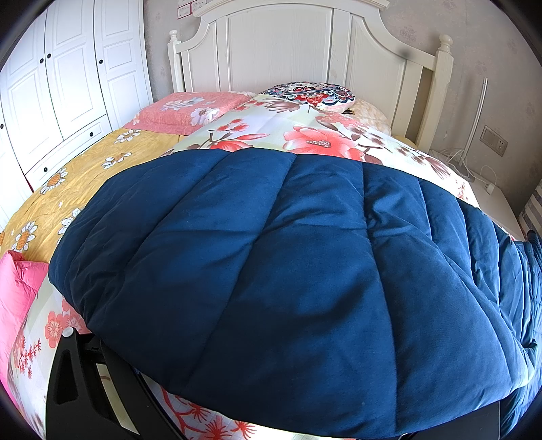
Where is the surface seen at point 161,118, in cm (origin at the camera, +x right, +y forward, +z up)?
(-51.3, 79.4, 49.8)

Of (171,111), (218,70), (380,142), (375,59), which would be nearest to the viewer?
(380,142)

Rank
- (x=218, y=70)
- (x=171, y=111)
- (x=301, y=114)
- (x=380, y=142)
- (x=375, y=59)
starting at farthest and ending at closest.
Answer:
1. (x=218, y=70)
2. (x=171, y=111)
3. (x=375, y=59)
4. (x=301, y=114)
5. (x=380, y=142)

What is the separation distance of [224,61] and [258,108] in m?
1.015

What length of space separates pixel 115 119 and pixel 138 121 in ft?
2.161

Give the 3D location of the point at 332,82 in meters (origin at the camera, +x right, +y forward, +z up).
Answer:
(0.270, 0.738, 0.624)

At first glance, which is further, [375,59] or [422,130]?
[422,130]

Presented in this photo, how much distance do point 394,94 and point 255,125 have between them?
0.805m

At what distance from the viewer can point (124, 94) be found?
1.110m

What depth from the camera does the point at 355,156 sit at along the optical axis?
0.543 feet

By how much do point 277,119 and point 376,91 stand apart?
0.768 metres

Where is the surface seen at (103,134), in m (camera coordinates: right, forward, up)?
(-1.315, 1.136, 0.704)

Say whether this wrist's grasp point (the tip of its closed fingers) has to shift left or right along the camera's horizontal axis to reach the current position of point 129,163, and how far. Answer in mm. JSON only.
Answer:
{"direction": "left", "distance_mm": 519}

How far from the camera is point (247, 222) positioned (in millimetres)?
90

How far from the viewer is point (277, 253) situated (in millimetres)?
79

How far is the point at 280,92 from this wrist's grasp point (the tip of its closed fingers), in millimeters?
712

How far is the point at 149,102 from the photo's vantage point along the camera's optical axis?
1.350m

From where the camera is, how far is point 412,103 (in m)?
0.614

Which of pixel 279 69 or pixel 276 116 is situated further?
pixel 279 69

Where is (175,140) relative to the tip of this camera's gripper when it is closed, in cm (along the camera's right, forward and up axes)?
(-38.2, 59.6, 36.9)

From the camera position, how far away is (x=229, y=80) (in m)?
0.957

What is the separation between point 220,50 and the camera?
0.835m

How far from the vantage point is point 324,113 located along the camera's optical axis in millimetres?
234

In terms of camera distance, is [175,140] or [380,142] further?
[175,140]

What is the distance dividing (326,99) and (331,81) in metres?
0.333

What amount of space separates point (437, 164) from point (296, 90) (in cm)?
58.0
